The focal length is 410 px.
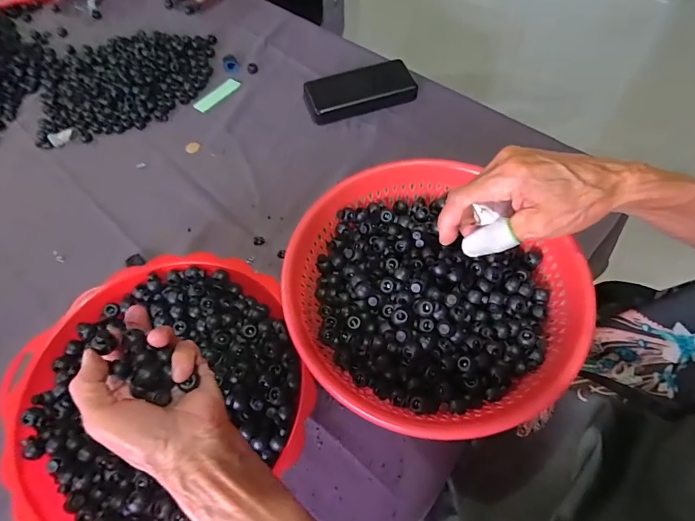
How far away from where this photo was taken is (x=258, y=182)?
1.778ft

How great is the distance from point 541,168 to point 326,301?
0.714 feet

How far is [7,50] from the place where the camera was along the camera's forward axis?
2.263 feet

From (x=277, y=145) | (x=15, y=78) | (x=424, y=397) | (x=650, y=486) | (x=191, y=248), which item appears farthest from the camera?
(x=15, y=78)

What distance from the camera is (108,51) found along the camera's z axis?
2.206 ft

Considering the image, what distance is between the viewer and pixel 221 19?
0.721 m

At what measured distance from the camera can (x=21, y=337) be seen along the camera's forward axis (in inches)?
17.57

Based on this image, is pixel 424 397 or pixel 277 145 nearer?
pixel 424 397

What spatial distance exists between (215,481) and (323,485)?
138mm

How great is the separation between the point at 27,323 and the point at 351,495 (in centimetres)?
39.5

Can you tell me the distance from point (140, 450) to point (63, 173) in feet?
1.548

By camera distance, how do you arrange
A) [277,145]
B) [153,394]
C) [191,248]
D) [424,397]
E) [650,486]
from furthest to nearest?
1. [277,145]
2. [191,248]
3. [424,397]
4. [153,394]
5. [650,486]

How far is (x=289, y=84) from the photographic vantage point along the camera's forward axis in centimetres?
64.7

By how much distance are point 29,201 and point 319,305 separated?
436 mm

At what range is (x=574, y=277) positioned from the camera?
0.358 m

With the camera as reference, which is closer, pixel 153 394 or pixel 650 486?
pixel 650 486

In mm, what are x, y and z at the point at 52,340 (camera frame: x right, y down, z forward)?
(-262, 71, 366)

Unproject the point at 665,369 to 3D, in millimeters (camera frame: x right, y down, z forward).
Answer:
(241, 83, 312)

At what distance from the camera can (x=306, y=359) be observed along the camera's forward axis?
1.062ft

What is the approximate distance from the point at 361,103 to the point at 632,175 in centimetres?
39.1

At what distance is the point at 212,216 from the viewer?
52.0 cm

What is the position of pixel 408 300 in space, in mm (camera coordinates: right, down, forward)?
(55, 36, 373)

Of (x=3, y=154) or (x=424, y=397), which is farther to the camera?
(x=3, y=154)
